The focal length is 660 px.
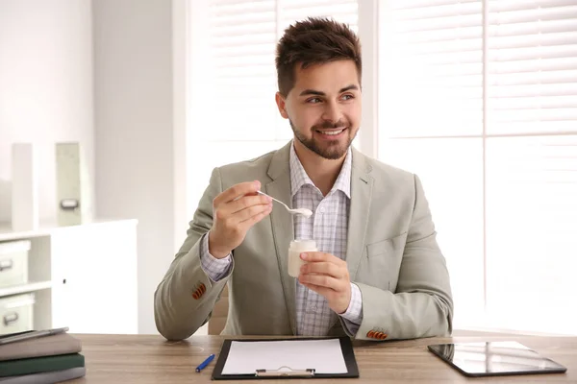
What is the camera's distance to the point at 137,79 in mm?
3658

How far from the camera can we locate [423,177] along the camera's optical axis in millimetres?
3074

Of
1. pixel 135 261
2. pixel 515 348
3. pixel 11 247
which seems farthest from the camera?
pixel 135 261

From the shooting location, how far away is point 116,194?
12.2 feet

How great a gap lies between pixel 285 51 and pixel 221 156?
1.70 m

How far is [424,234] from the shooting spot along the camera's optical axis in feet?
6.20

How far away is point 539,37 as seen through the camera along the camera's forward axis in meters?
2.80

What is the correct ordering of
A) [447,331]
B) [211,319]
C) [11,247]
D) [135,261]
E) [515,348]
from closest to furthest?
[515,348]
[447,331]
[211,319]
[11,247]
[135,261]

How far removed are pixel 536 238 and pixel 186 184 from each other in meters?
1.78

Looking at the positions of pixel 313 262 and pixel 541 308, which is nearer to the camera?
pixel 313 262

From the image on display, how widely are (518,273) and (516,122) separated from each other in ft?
2.17

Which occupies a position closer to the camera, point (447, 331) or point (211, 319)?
point (447, 331)

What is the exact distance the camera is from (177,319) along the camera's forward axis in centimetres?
163

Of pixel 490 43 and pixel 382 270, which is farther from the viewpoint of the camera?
pixel 490 43

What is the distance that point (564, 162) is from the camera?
2789 millimetres

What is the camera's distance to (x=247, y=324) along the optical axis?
6.04 ft

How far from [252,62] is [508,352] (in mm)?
2393

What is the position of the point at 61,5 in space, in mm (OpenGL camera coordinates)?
(-1220, 1003, -3518)

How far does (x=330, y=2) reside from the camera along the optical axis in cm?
327

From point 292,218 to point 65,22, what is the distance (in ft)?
7.60

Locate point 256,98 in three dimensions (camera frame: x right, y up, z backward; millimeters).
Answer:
(-170, 495, -3459)

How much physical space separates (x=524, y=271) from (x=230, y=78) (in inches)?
70.3

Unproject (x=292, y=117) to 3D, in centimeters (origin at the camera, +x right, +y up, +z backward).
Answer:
(1, 21, -189)
